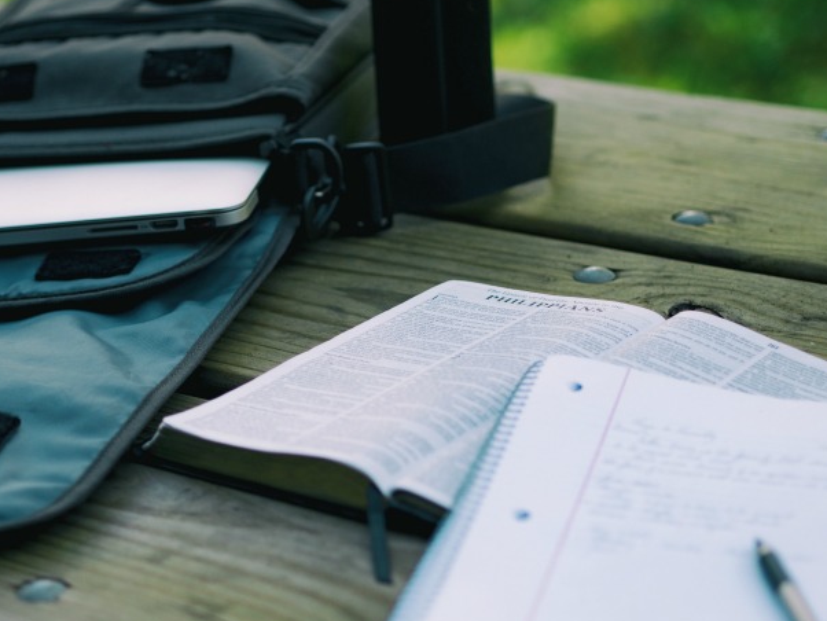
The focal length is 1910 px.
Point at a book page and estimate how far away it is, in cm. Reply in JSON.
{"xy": [412, 385], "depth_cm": 94.7}
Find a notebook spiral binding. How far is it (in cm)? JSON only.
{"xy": [451, 532], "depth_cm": 83.4}
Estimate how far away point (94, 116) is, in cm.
119.0
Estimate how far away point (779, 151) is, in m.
1.286
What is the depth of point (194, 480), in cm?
91.7
